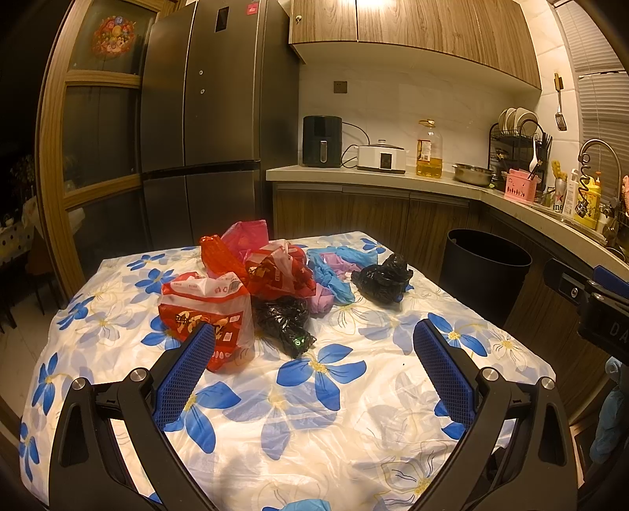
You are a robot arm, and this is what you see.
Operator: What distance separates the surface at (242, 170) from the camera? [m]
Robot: Estimated at 0.912 meters.
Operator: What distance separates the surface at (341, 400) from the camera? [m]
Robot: Estimated at 0.215 meters.
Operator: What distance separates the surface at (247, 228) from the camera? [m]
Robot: Estimated at 0.391 meters.
